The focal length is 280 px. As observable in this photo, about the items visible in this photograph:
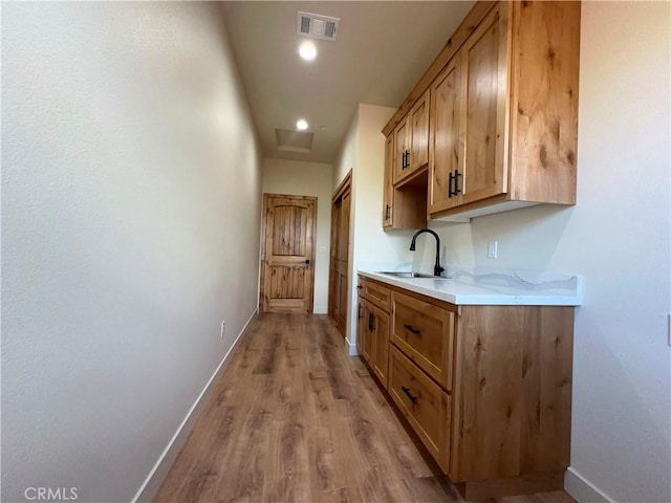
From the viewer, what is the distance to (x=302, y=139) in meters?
4.37

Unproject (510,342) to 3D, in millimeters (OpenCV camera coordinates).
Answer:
(781, 406, 1259)

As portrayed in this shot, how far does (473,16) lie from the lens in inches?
60.6

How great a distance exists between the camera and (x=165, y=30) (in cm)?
118

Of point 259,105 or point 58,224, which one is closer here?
point 58,224

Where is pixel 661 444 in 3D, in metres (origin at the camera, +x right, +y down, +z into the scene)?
(1.18, 0.70, 1.02)

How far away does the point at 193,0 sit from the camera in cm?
146

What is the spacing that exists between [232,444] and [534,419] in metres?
1.51

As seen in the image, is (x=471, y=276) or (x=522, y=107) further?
(x=471, y=276)

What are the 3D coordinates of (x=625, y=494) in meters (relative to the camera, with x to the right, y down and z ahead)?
(1.14, 0.95, 1.11)

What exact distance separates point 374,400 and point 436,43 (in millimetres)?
2762

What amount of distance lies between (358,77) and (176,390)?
9.20 ft

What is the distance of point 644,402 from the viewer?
42.0 inches

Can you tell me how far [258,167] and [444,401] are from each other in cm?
391

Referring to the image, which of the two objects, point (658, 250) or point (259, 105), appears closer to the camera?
point (658, 250)

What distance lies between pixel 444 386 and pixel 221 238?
1.86 m

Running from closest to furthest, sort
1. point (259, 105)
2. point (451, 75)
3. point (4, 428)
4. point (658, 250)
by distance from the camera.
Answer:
point (4, 428) < point (658, 250) < point (451, 75) < point (259, 105)

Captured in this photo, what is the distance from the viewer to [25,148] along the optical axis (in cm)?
61

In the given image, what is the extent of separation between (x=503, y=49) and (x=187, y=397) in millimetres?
2446

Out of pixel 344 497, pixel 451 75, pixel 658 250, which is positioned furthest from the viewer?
pixel 451 75

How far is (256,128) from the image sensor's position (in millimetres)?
3789

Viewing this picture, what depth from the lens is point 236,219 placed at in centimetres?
280

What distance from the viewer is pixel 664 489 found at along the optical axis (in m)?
1.00
